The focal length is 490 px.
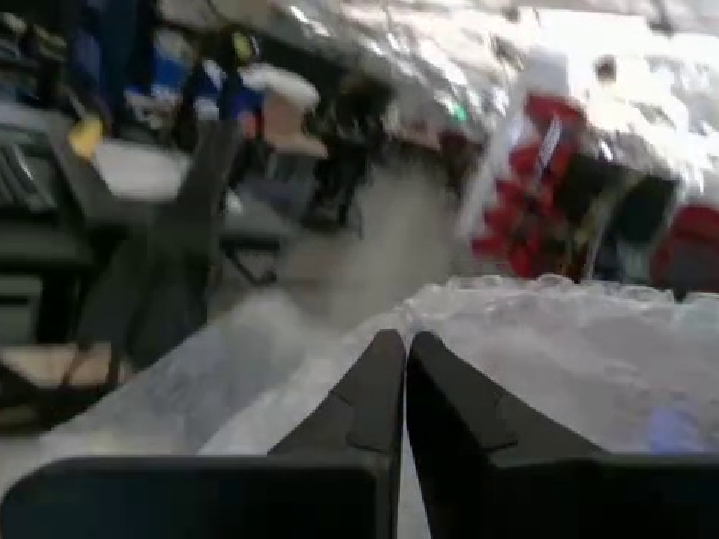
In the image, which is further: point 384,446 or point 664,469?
point 384,446

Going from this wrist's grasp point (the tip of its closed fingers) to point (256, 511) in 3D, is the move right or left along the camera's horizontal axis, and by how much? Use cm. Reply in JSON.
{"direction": "left", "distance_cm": 1.9}

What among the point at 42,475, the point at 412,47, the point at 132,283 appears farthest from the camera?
the point at 412,47

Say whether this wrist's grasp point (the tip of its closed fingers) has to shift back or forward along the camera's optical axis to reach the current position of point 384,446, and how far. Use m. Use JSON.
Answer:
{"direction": "back", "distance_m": 0.051}

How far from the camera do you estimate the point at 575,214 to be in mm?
3297

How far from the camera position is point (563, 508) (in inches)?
1.58

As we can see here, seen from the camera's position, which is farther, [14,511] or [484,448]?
[484,448]

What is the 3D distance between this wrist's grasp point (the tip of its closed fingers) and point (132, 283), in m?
0.28

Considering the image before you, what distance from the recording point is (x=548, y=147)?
338.0 cm

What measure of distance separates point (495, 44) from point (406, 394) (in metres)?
4.05

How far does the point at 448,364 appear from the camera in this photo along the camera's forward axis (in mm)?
84

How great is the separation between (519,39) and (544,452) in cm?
411.8

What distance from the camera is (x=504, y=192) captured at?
3458mm

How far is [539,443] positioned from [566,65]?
410.5 centimetres

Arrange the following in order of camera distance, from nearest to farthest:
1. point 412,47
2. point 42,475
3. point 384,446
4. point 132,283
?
point 42,475 → point 384,446 → point 132,283 → point 412,47

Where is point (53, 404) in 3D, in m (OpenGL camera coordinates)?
(-0.384, -0.170, -0.607)

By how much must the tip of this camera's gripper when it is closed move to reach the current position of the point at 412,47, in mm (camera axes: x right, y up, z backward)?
(392, 1706, -3563)

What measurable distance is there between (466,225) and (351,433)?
358.5 centimetres

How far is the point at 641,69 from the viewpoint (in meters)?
3.44

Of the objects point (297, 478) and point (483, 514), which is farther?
point (483, 514)

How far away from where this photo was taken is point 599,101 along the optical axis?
138.09 inches

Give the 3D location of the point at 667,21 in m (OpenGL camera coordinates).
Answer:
(2.161, 1.739, -3.353)

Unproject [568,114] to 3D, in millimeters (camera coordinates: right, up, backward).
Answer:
(1460, 1082, -3361)

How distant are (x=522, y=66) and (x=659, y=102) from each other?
1005 mm

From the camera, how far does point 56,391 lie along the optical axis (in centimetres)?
61.6

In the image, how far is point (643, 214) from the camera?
313.5 centimetres

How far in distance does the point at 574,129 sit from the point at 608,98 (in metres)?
0.44
